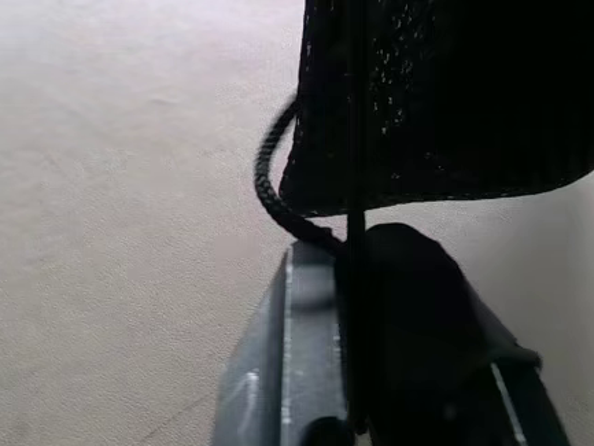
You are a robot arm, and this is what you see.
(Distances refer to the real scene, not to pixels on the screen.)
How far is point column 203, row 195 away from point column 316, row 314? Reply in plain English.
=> The estimated distance from point column 316, row 314 to point column 203, row 195 is 8.3 cm.
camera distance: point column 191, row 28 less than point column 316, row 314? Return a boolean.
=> False
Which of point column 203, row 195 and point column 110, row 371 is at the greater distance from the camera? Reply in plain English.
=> Of point column 203, row 195 and point column 110, row 371, the more distant from the viewpoint is point column 203, row 195.
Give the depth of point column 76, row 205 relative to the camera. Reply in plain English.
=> Seen from the camera, point column 76, row 205 lies at a depth of 14.5 cm.
